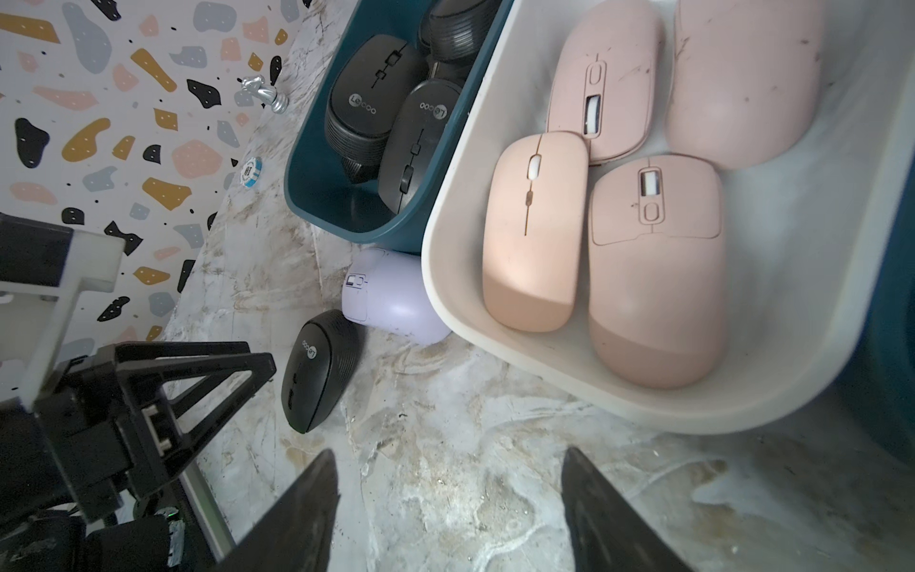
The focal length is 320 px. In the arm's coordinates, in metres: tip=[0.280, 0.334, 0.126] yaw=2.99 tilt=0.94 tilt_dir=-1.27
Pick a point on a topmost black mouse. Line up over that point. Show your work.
Topmost black mouse: at (386, 68)
Spot straight below the gripper: (548, 441)
Gap right in the image ≈ -0.075 m
Gap up in the image ≈ 0.234 m
Image right, in the arm's axes = (cos(yaw), sin(yaw)) = (cos(2.99), sin(2.99)) = (-0.989, 0.151)
Image up, in the arm's axes = (-sin(yaw), cos(yaw)) = (-0.151, -0.989)
Move = gap right * image right + gap up * image up = -0.075 * (-0.989, 0.151) + 0.234 * (-0.151, -0.989) = (0.039, -0.243) m
Target = tip + move = (0.280, 0.334) + (0.039, -0.243) = (0.319, 0.091) m
Distance to move = sqrt(0.039^2 + (-0.243)^2) = 0.246 m
Already lined up (within 0.02 m)? 0.246 >= 0.02, so no
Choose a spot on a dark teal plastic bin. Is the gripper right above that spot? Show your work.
Dark teal plastic bin: at (341, 207)
Spot straight below the gripper: (548, 441)
Gap right in the image ≈ -0.172 m
Gap up in the image ≈ 0.184 m
Image right, in the arm's axes = (cos(yaw), sin(yaw)) = (cos(2.99), sin(2.99)) = (-0.989, 0.151)
Image up, in the arm's axes = (-sin(yaw), cos(yaw)) = (-0.151, -0.989)
Move = gap right * image right + gap up * image up = -0.172 * (-0.989, 0.151) + 0.184 * (-0.151, -0.989) = (0.142, -0.208) m
Target = tip + move = (0.280, 0.334) + (0.142, -0.208) = (0.422, 0.126) m
Distance to move = sqrt(0.142^2 + (-0.208)^2) = 0.252 m
Lined up (within 0.02 m)? 0.252 >= 0.02, so no
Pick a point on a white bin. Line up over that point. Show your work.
White bin: at (811, 205)
Spot straight below the gripper: (548, 441)
Gap right in the image ≈ 0.125 m
Gap up in the image ≈ 0.093 m
Image right, in the arm's axes = (cos(yaw), sin(yaw)) = (cos(2.99), sin(2.99)) = (-0.989, 0.151)
Image up, in the arm's axes = (-sin(yaw), cos(yaw)) = (-0.151, -0.989)
Move = gap right * image right + gap up * image up = 0.125 * (-0.989, 0.151) + 0.093 * (-0.151, -0.989) = (-0.138, -0.073) m
Target = tip + move = (0.280, 0.334) + (-0.138, -0.073) = (0.142, 0.261) m
Distance to move = sqrt((-0.138)^2 + (-0.073)^2) = 0.156 m
Already lined up (within 0.02 m)? 0.156 >= 0.02, so no
